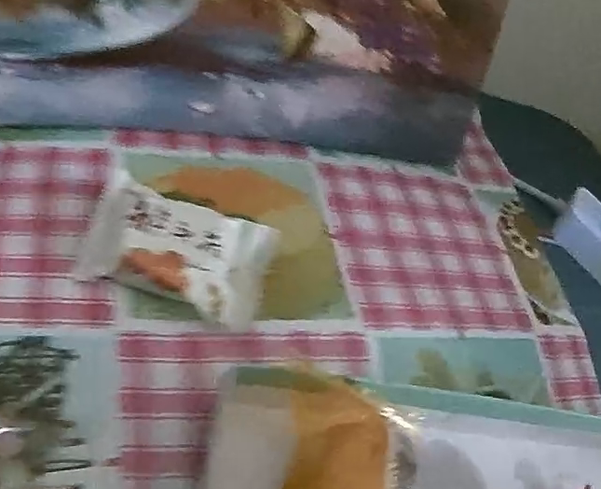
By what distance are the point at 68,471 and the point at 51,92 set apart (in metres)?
0.216

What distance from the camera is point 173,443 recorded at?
0.722 feet

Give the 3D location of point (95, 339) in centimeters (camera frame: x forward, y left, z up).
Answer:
(23.8, 9.0, -4.1)

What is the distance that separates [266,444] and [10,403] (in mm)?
109

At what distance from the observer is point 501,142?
0.463m

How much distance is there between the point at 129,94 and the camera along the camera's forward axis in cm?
31.8

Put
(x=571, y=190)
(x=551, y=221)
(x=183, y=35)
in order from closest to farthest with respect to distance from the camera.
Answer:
(x=183, y=35), (x=551, y=221), (x=571, y=190)

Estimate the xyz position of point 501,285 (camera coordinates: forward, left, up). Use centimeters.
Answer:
(34.9, -13.0, -2.1)

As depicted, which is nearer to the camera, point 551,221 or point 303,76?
point 303,76

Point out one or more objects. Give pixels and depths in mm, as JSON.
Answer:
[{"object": "white packet", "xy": [183, 255], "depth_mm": 259}]

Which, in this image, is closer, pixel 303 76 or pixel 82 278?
pixel 82 278

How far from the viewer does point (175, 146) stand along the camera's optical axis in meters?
0.335

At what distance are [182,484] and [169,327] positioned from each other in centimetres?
7.4

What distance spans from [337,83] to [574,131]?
33.5 centimetres

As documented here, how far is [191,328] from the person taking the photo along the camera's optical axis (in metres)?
0.258

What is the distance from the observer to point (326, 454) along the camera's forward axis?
193 millimetres

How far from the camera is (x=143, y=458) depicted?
21.2cm

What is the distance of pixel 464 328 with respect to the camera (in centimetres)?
31.4
